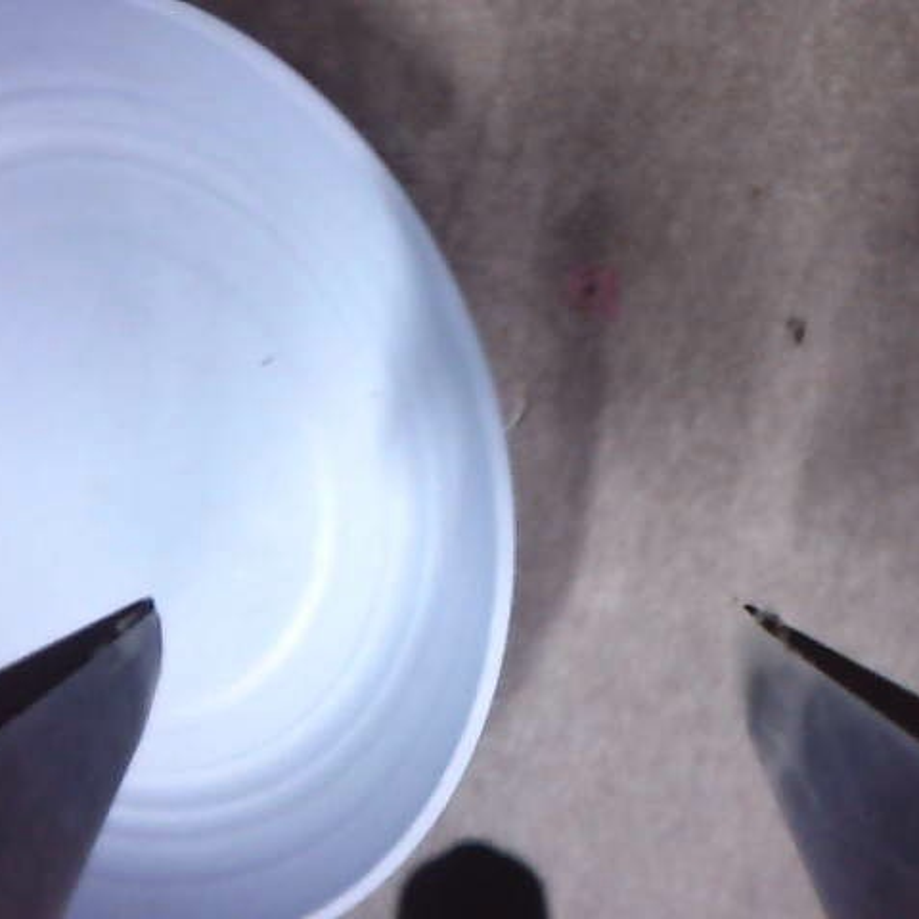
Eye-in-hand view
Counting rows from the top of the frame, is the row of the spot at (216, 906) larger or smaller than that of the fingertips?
larger
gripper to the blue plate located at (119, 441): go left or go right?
left
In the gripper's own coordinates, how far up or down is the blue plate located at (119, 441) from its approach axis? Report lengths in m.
up 0.005
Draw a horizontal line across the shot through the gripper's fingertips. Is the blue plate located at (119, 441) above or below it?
above
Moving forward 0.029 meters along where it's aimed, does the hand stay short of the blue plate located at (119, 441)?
yes
